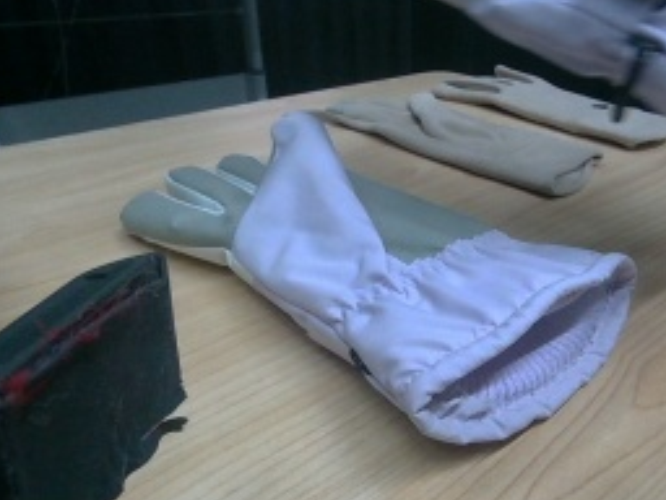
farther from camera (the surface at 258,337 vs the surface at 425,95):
surface at 425,95
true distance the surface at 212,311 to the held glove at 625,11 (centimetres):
20
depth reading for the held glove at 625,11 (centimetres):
20
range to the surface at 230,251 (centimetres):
25
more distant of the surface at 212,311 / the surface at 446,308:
surface at 212,311
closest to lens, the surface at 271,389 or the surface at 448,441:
surface at 448,441
